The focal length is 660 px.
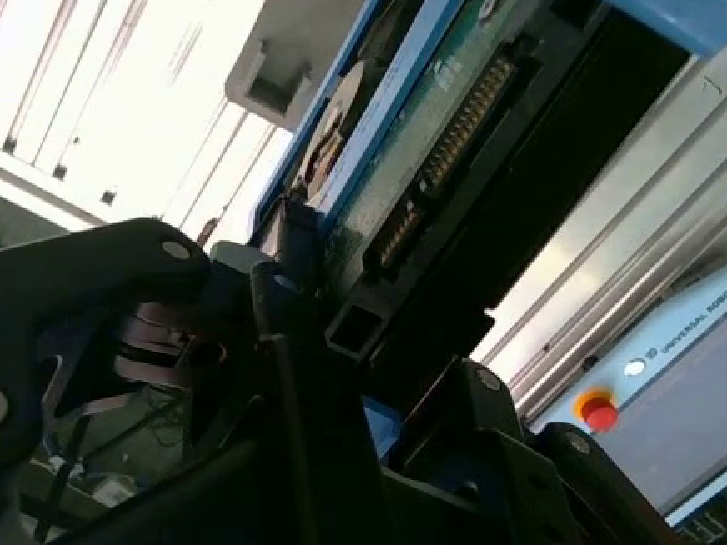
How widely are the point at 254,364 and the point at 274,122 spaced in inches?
16.07

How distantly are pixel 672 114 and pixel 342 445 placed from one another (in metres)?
0.521

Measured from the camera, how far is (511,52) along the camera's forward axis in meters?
0.105

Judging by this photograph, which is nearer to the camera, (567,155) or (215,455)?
(215,455)

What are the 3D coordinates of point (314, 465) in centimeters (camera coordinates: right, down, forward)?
(-0.6, 2.2, 7.5)

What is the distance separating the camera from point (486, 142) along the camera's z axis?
0.355 ft

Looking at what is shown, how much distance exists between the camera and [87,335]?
0.093 meters

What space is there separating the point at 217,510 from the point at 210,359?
4.5 centimetres

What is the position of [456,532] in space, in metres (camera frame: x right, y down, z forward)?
(0.012, 0.034, 0.087)

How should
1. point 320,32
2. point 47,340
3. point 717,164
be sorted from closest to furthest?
point 47,340
point 320,32
point 717,164

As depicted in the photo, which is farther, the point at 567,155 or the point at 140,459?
the point at 140,459

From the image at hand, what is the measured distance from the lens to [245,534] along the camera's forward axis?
71mm

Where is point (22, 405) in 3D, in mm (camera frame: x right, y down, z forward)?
(-36, 14, 67)

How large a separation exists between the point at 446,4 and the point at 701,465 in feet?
2.171

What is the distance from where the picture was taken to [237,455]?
0.266 feet

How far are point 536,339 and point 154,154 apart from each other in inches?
14.53

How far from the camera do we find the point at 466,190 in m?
0.110

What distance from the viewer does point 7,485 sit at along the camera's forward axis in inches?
2.45

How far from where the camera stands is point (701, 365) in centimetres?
60.3

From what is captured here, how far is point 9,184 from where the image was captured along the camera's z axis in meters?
0.494

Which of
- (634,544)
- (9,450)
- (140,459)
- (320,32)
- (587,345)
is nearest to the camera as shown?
(9,450)

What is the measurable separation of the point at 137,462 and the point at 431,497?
178.3 centimetres

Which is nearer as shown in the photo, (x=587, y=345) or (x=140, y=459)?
(x=587, y=345)
